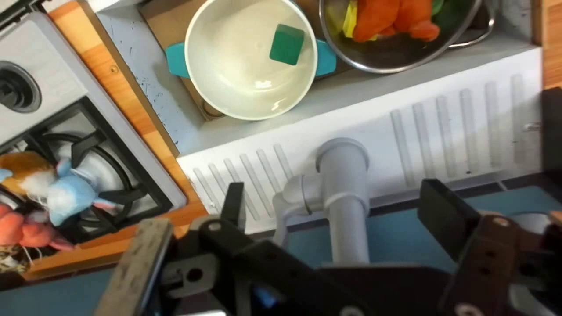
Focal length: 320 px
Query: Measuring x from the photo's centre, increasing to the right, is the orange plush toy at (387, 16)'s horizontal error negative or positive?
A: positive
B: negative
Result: A
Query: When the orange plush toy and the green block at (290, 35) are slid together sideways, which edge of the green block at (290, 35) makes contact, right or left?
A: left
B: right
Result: B
